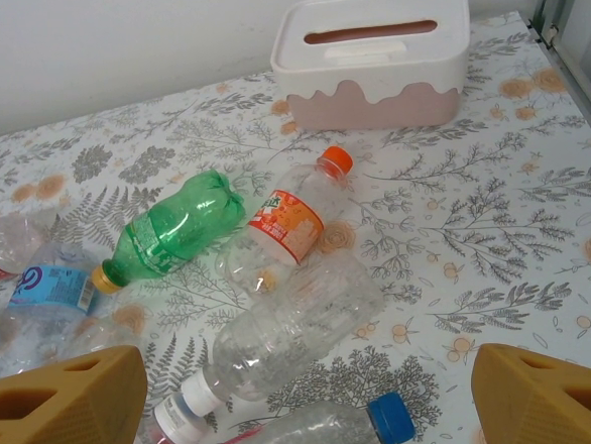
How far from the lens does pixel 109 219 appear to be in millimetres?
463

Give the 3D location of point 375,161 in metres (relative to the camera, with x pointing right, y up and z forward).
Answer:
(0.083, 0.062, 0.411)

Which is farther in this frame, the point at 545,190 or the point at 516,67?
the point at 516,67

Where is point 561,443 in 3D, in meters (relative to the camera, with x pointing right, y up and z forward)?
(0.042, -0.035, 0.062)

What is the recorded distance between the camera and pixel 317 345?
0.289 m

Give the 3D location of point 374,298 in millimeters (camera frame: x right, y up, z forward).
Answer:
(58, -55, 288)

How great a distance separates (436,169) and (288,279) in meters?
0.187

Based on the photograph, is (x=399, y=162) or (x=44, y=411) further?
(x=399, y=162)

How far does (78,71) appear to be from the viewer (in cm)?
57.8

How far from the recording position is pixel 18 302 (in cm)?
36.6

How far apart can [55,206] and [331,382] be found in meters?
0.402

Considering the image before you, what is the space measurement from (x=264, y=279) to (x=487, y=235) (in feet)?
0.641

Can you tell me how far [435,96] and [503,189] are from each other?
108mm

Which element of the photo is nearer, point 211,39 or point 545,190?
point 545,190

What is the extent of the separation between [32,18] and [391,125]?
0.476 m

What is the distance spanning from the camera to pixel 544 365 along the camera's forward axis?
0.253ft

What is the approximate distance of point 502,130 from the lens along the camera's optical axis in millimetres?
392

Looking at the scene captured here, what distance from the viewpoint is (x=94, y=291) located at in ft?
1.296

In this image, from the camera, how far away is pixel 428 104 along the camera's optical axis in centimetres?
38.5

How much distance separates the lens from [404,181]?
39.0cm

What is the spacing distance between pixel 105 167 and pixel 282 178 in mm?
278

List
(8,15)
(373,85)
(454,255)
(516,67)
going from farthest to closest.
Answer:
1. (8,15)
2. (516,67)
3. (373,85)
4. (454,255)

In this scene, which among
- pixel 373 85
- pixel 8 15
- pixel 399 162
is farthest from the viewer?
pixel 8 15
